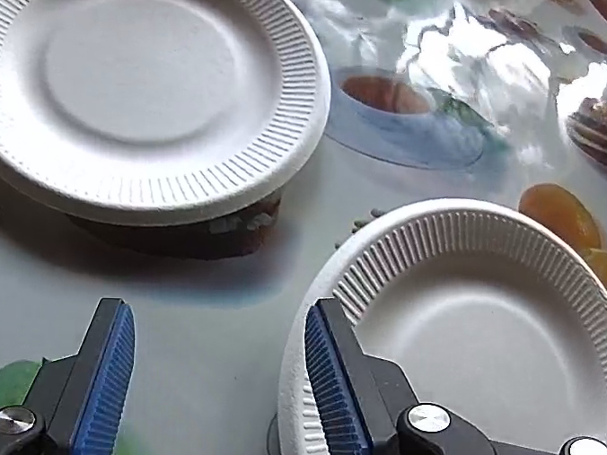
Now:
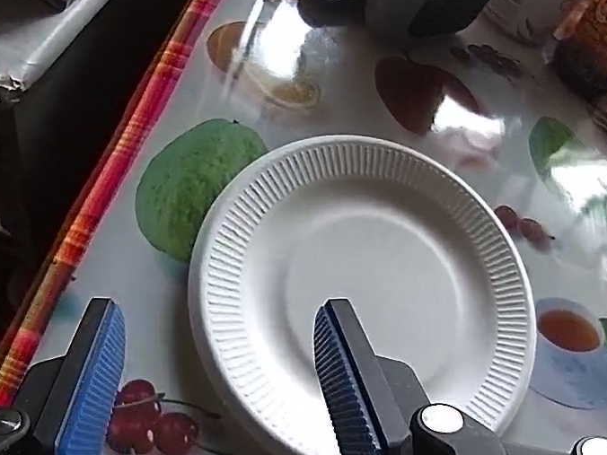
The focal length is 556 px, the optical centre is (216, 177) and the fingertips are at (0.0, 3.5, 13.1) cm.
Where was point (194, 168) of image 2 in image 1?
out of view
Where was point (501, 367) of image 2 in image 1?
[286, 113]
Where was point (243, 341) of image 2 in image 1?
[1, 103]
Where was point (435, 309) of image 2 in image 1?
[210, 69]
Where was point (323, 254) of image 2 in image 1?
[89, 31]
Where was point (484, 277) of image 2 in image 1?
[267, 41]
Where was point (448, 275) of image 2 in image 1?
[225, 41]
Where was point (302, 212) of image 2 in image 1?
out of view
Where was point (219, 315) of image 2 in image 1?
out of view
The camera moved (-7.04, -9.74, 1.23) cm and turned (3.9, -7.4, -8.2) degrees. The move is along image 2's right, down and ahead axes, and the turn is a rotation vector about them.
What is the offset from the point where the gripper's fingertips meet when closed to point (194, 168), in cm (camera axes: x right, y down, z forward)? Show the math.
Same point in image 1: out of view, so can't triangulate
Depth ≈ 28.4 cm
Right of the camera = (x - centre x) · depth / focal length = (194 - 216) · 28.4 / 556 = -1.1 cm
Down from the camera = (y - centre y) · depth / focal length = (168 - 177) · 28.4 / 556 = -0.5 cm
From the fingertips = (right, down, depth) - fingertips = (-1.1, -0.5, 28.4) - (0.0, 3.5, 13.1) = (-1.1, -4.0, 15.3) cm
If I closed now, would that point be between the fingertips? no
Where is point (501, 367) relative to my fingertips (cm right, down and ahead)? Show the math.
Same point in image 1: (286, 113)
Lens distortion: too large to triangulate
Depth ≈ 23.2 cm
Right of the camera ≈ 13.8 cm
Down from the camera ≈ 9.2 cm
From the fingertips = (right, down, depth) - fingertips = (13.8, 9.2, 23.2) - (0.0, 3.5, 13.1) = (13.8, 5.7, 10.1) cm
If I closed now, would that point be between the fingertips? no
